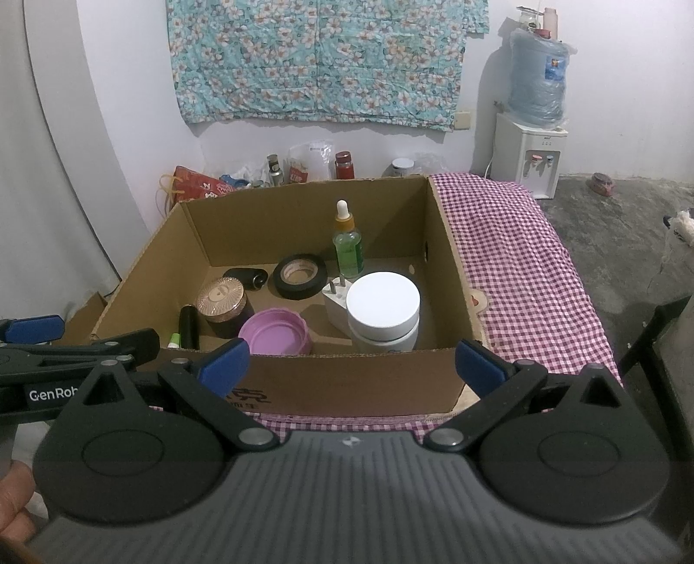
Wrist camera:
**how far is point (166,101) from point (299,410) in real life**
As the crow flies, point (299,410) to point (166,101) is 148.7 cm.

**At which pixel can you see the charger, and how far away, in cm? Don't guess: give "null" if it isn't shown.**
(336,302), 31.5 cm

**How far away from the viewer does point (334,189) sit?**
Measured from the camera, point (334,189) is 37.2 cm away.

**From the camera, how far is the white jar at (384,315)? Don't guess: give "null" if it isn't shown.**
The distance from the camera to the white jar at (384,315) is 23.5 cm.

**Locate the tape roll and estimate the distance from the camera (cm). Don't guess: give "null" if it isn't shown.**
(300,276), 40.1 cm

